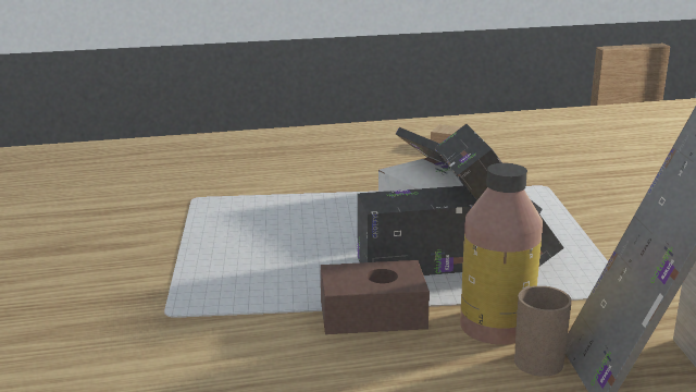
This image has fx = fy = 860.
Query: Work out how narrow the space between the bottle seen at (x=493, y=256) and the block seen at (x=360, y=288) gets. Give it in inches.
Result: 1.1 in
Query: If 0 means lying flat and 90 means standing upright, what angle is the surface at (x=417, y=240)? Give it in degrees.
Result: 90 degrees
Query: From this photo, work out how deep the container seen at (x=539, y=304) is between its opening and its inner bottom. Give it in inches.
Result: 2.0 in
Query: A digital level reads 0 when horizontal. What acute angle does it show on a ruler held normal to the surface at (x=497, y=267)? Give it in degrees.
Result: 0 degrees
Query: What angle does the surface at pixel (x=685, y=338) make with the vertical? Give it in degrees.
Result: 0 degrees
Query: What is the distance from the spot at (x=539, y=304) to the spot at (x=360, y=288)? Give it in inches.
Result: 5.6 in
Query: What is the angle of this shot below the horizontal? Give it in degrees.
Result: 22 degrees
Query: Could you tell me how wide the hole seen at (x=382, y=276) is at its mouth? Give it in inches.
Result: 1.0 in
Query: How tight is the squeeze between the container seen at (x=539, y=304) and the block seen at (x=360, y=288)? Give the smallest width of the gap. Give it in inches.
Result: 2.9 in
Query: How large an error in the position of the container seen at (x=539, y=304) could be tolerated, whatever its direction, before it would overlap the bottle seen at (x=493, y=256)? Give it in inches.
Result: 0.4 in
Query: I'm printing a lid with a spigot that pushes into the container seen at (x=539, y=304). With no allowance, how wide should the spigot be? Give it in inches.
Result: 1.4 in
